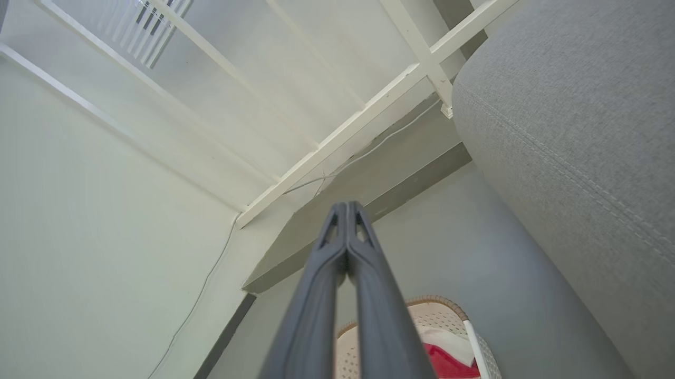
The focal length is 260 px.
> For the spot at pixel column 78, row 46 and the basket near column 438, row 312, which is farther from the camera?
spot at pixel column 78, row 46
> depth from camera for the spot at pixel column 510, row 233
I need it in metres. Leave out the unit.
0.496
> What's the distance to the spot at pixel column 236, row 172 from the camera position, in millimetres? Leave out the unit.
976
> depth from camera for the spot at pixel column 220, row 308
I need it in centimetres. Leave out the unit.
97.1
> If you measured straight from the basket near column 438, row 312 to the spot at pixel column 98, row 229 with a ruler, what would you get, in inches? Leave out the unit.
37.9
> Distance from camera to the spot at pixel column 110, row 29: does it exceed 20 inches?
Yes
